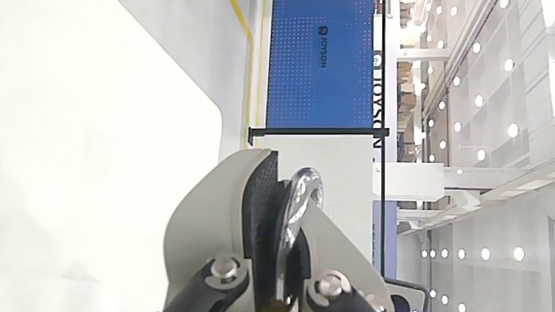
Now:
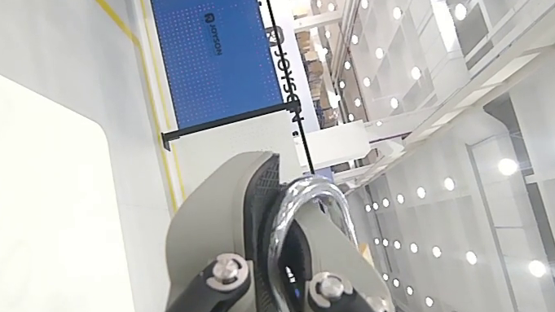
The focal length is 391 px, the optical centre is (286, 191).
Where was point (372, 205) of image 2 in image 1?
[429, 252]
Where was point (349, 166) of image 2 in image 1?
[416, 206]
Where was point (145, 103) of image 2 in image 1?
[243, 95]
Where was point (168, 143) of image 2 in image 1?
[252, 138]
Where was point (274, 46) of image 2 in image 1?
[375, 69]
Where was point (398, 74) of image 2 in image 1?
[493, 127]
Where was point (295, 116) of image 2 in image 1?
[377, 142]
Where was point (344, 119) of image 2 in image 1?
[424, 158]
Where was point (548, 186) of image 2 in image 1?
out of view
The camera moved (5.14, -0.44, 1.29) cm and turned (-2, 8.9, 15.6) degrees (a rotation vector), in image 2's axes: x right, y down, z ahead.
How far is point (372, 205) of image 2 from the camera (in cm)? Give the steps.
Match in image 1: (429, 252)
Lens distortion: small
Without the rotation = (429, 252) rotated by (2, -8.9, -15.6) degrees = (372, 205)
Disparity in x = 372 − 372 = 0 px, too small to triangulate
Depth by eye ≈ 826.8 cm
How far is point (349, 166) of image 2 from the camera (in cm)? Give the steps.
Match in image 1: (416, 206)
Lens distortion: small
Without the rotation = (416, 206) rotated by (2, -8.9, -15.6) degrees = (350, 166)
Disparity in x = 350 − 349 = 1 px, too small to triangulate
Depth by eye ≈ 808.2 cm
